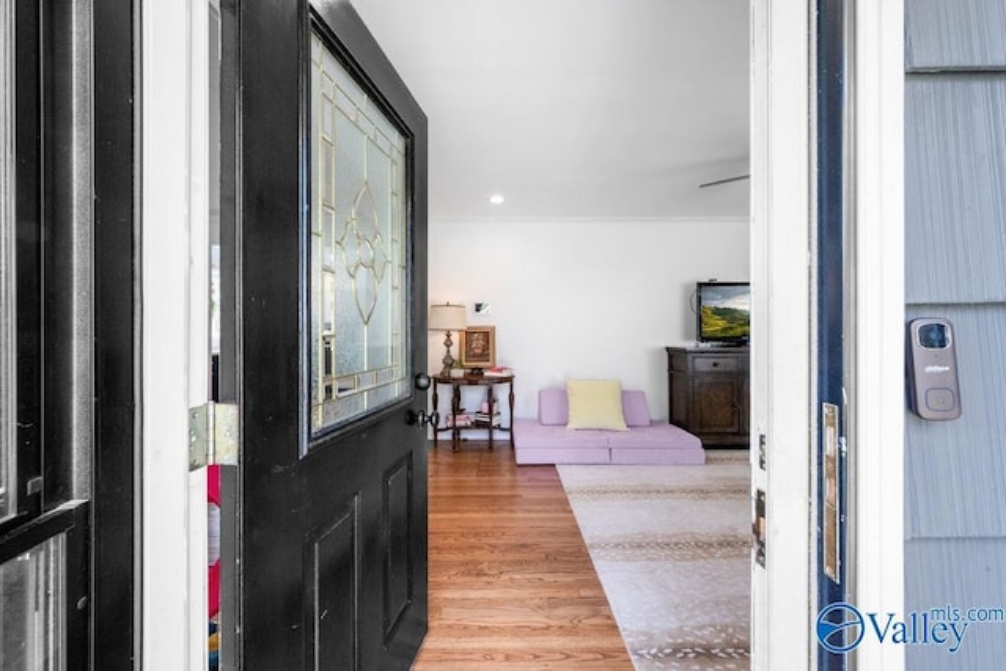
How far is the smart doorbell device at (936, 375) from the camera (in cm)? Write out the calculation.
Edges: (929, 317), (935, 421)
True span ≈ 14.1 cm
Span in the image = √((935 - 929)² + (421 - 317)²) = 104 px
Focal length ≈ 480 px
Depth = focal length · true span / span in the image = 480 · 14.1 / 104 = 65.1 cm
